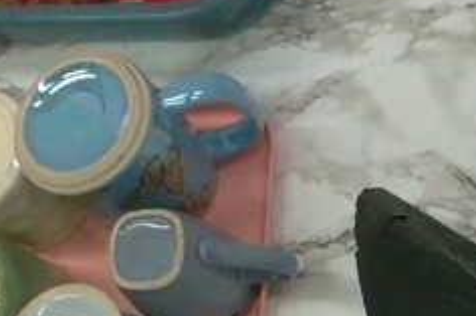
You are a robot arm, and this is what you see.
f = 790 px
Because of the blue cup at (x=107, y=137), which side of the frame is the risky lane, left or right?
(A) left
(B) right
-> (A)
Was the camera aimed too far left to have the blue cup centred?
(A) no
(B) yes
-> (A)
